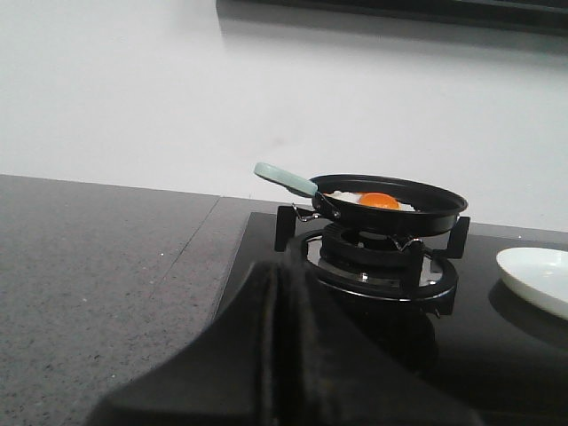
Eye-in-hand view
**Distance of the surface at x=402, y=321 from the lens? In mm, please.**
370

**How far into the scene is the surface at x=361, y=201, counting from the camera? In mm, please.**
467

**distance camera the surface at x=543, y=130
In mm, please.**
718

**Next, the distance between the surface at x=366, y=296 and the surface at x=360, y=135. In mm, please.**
379

